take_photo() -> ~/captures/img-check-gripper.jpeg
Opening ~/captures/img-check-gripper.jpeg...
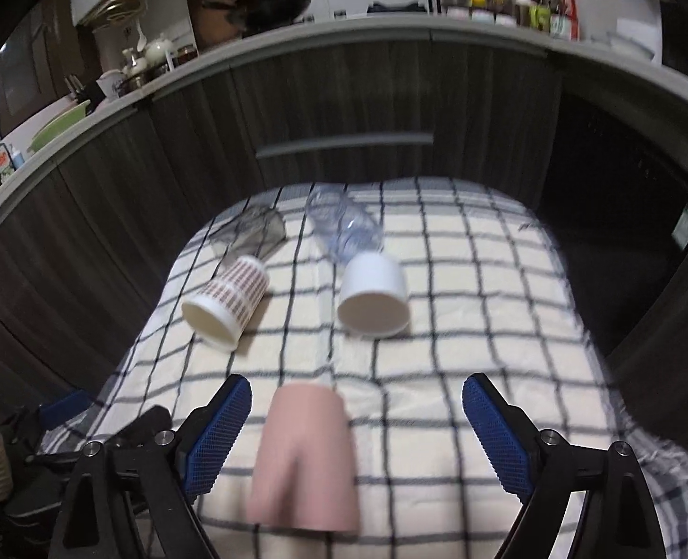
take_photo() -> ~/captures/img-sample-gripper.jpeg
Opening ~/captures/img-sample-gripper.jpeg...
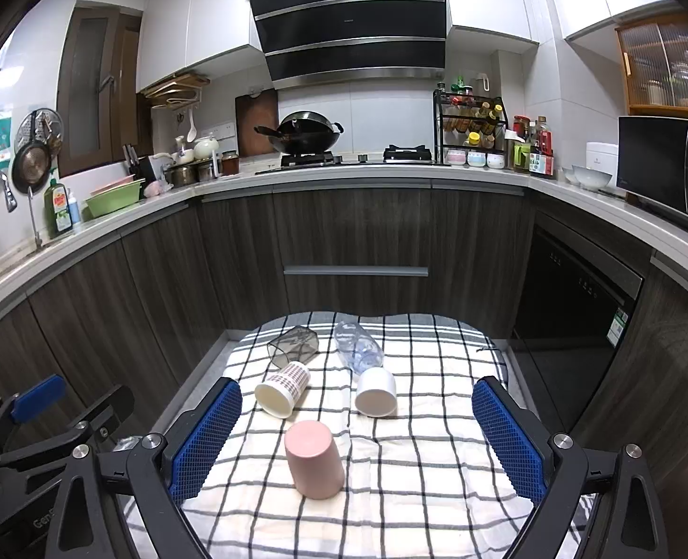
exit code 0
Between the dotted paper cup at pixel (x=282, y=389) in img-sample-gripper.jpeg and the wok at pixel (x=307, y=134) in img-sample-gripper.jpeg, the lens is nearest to the dotted paper cup.
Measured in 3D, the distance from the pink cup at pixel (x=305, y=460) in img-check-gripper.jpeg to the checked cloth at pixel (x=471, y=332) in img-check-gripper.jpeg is 20.1 cm.
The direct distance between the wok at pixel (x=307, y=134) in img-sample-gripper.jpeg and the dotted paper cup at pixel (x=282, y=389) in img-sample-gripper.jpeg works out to 105.3 cm.
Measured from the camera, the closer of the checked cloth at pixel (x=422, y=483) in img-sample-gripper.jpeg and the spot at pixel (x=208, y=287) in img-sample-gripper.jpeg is the checked cloth at pixel (x=422, y=483) in img-sample-gripper.jpeg.
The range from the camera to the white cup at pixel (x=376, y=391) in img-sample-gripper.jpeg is 42.3 cm.
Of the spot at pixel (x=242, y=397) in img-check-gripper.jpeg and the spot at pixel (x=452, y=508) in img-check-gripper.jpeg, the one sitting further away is the spot at pixel (x=452, y=508) in img-check-gripper.jpeg.
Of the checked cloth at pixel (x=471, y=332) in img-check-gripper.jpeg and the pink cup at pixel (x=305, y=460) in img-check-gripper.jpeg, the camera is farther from the checked cloth.
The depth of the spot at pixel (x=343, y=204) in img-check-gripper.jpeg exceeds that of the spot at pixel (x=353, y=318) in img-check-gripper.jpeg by 8.4 cm.
